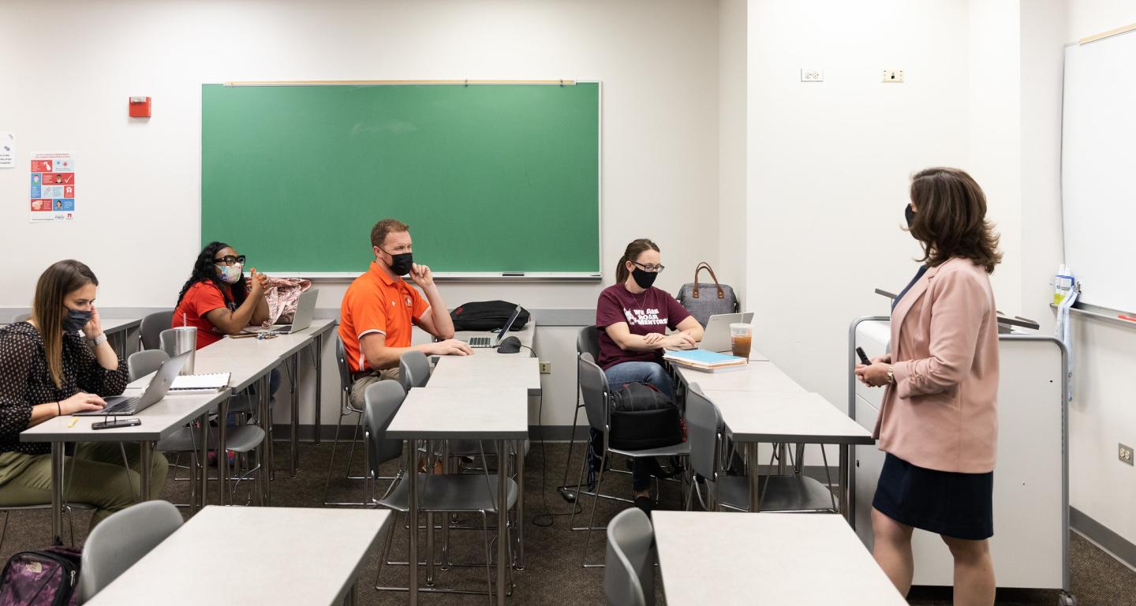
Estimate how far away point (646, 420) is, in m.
3.25
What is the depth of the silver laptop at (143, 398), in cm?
260.7
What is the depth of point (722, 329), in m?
3.64
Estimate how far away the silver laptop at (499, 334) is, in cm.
409.0
